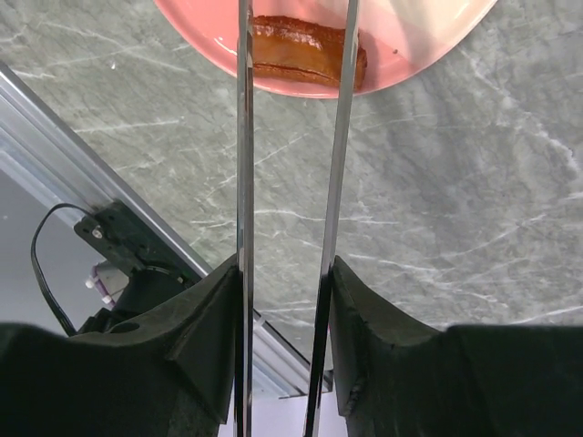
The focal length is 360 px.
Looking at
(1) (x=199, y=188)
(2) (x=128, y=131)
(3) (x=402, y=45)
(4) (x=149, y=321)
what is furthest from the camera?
(1) (x=199, y=188)

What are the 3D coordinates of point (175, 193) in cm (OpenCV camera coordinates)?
(-10.7, -2.0, 31.3)

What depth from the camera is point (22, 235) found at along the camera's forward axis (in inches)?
14.86

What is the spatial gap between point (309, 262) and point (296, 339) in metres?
0.143

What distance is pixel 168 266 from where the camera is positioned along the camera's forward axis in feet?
1.185

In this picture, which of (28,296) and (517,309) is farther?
(28,296)

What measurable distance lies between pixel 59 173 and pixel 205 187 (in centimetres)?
13.4

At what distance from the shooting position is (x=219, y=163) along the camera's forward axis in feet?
0.937

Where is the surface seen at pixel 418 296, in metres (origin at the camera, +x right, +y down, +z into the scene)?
(0.121, 0.080, 0.358)

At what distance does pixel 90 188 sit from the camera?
322 mm

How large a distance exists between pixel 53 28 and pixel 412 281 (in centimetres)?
34.8

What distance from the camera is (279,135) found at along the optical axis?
0.262m

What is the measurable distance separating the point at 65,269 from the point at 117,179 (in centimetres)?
17.4

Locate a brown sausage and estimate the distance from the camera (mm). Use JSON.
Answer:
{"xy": [306, 55], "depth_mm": 204}

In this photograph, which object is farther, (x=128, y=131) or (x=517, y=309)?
(x=517, y=309)

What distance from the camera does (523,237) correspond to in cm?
29.1

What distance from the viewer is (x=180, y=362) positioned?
6.7 centimetres

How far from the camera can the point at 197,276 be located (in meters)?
0.381
